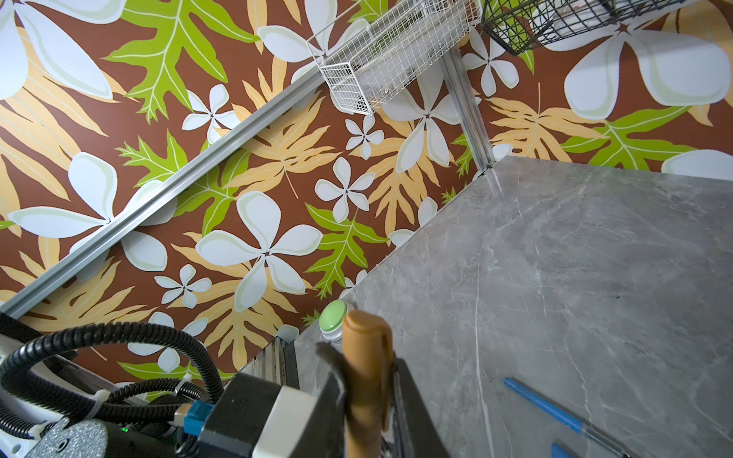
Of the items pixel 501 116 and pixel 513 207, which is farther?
pixel 501 116

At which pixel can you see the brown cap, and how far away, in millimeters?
[367, 376], 80 millimeters

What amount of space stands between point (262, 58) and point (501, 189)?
0.57 m

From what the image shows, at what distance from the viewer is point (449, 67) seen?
2.012ft

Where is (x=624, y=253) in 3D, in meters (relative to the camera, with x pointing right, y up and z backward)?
(0.361, -0.033, -0.360)

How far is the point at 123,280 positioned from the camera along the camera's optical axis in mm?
510

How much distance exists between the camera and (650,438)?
0.780 feet

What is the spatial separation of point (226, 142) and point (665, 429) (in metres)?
0.68

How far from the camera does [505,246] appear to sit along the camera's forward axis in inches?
18.85

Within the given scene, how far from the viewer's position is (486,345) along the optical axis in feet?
1.23

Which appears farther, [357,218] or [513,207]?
[357,218]

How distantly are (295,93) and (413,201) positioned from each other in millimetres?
383

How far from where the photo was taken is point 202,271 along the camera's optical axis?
0.56 meters

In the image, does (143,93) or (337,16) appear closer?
(143,93)

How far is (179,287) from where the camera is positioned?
552mm

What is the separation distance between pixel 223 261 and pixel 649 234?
743mm

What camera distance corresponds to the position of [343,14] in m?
0.51

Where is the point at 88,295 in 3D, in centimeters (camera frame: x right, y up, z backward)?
(-53.4, -12.2, -49.5)
